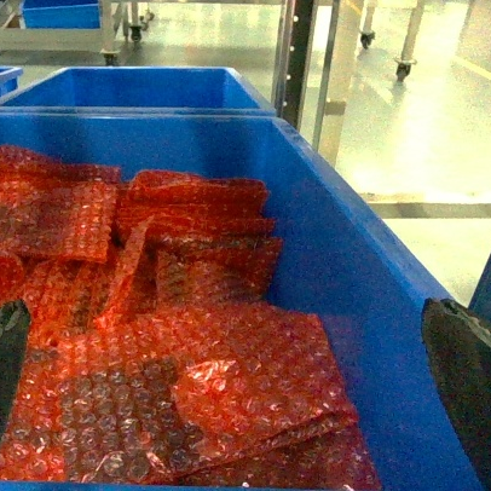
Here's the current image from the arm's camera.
Q: What is the forward (approach-axis) distance from the jaw tips to the large blue plastic bin seen at (336,248)? A rough figure will do. Write numbers in words.
A: seventeen centimetres
Q: What's the horizontal offset of the large blue plastic bin seen at (336,248) from the tool tip in this view? A rough figure will do. Write numbers in words.
A: right by nine centimetres
